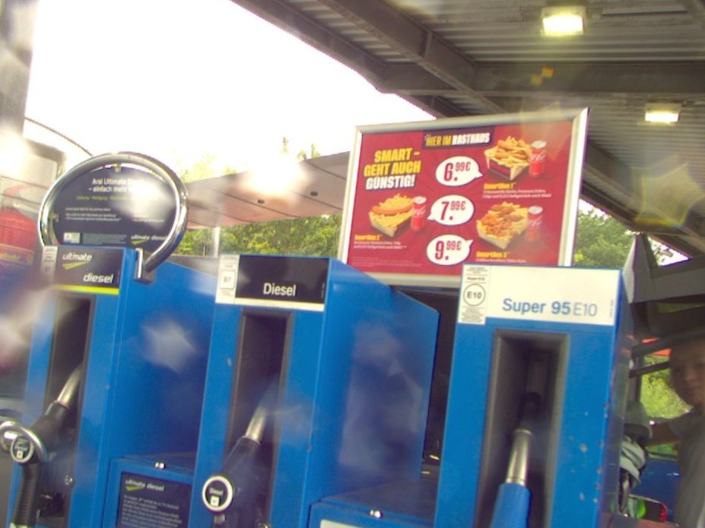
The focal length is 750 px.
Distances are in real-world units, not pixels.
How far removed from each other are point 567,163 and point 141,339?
743 mm

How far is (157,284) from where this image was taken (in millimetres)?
1385

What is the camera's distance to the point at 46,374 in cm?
183

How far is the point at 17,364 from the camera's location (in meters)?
1.74

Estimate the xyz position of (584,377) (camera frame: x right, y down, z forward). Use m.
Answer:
(0.30, 0.15, 1.06)

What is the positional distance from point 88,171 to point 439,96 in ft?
2.15

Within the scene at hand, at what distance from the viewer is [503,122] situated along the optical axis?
153cm

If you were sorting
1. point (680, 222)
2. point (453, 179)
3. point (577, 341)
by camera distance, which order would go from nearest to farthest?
point (577, 341), point (453, 179), point (680, 222)

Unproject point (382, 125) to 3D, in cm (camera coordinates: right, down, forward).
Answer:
(5, -26, 153)

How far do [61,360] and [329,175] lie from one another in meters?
0.90

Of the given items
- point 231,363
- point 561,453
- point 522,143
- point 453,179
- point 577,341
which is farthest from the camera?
point 561,453

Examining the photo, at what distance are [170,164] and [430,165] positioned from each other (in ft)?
1.54

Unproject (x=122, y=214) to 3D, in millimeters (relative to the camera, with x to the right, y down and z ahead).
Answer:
(-430, -91, 1374)

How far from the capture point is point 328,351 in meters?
1.18

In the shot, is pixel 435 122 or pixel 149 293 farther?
pixel 435 122

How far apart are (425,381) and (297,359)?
19.8 inches

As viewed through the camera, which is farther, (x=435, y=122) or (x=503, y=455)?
(x=503, y=455)

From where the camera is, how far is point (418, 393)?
5.30 feet

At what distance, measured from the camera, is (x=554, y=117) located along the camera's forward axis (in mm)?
1443

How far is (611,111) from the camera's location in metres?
1.36

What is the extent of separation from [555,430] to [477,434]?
0.32 meters

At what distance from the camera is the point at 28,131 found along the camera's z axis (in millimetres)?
1876
